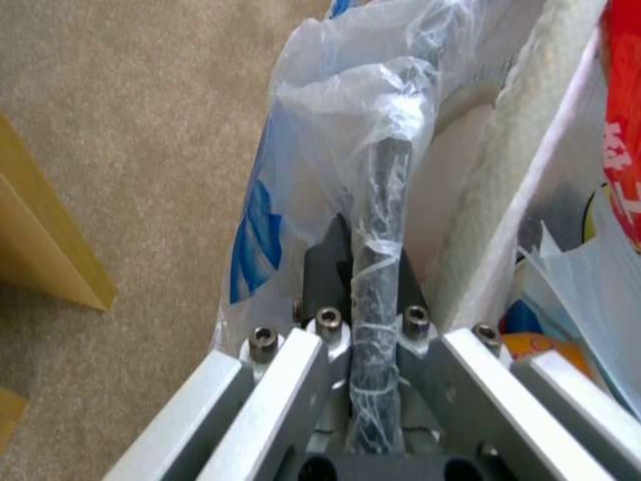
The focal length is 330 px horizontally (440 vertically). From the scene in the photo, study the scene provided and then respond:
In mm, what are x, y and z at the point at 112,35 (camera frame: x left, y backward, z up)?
(383, -601, 283)

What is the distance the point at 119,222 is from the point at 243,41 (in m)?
0.361

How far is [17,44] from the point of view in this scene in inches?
21.89

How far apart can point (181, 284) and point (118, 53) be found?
377 millimetres

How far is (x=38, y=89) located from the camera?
528 mm

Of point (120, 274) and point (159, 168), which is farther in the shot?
point (159, 168)

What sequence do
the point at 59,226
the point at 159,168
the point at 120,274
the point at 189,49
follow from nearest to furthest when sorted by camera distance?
1. the point at 59,226
2. the point at 120,274
3. the point at 159,168
4. the point at 189,49

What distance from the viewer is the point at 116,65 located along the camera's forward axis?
574mm

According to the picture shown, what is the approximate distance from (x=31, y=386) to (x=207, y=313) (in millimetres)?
195

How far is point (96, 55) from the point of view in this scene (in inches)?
22.70

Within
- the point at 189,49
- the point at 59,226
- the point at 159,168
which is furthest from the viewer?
the point at 189,49

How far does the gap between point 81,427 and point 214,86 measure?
17.20 inches

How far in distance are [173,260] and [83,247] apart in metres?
0.119

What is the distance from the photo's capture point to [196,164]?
1.699ft

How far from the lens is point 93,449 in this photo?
0.350m

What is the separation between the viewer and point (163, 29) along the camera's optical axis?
0.629 metres

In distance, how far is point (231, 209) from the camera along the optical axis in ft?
1.616

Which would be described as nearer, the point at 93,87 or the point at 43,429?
the point at 43,429

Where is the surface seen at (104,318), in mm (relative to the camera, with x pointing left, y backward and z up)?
(268, -405, -73)

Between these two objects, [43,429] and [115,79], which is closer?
[43,429]

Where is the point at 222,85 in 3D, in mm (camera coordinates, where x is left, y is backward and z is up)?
(177, -594, 211)

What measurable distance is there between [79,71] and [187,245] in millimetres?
329

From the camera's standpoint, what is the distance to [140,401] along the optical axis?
375 millimetres
